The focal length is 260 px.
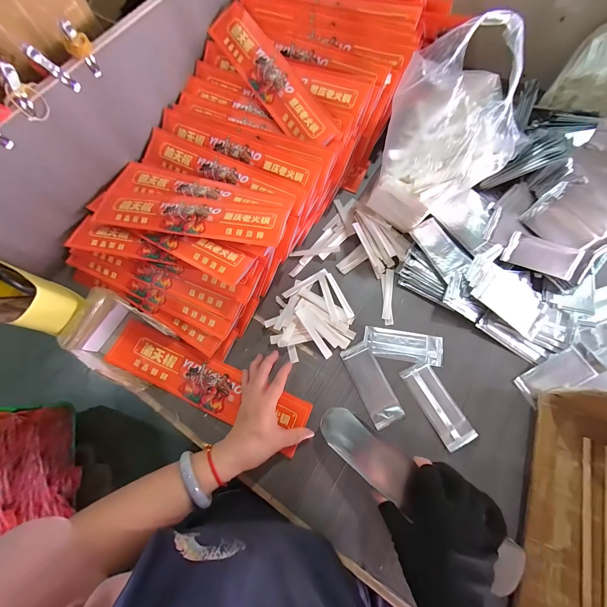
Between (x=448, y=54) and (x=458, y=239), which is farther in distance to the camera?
(x=458, y=239)

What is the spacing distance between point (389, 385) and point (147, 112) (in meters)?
0.635

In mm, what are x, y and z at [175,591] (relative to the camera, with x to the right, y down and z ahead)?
(-90, 203, 187)

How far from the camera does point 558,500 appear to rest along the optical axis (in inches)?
13.74

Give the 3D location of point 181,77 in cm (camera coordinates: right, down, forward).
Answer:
(-23.0, -42.4, 49.6)

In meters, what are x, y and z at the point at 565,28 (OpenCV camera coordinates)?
(0.487, -0.512, 0.491)

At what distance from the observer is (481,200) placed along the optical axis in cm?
47.6

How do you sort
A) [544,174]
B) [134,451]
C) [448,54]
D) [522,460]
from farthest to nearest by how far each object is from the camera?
[134,451] > [544,174] > [522,460] > [448,54]

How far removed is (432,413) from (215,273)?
0.387 m

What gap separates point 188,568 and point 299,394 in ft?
0.770

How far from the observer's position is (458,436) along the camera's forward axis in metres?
0.381

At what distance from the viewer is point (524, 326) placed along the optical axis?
413 mm

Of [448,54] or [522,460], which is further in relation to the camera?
[522,460]

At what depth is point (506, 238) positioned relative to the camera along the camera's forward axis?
433 mm

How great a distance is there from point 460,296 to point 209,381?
418 millimetres

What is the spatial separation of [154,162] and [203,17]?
265 mm

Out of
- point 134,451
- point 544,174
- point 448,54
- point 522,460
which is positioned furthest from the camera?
point 134,451

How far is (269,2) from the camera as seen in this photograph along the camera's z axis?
0.476m

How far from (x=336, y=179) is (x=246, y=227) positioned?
0.198m

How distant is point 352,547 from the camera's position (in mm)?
353

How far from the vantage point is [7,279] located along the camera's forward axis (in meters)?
0.329

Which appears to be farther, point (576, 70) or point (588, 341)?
point (576, 70)

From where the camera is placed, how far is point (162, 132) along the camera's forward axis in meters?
0.502
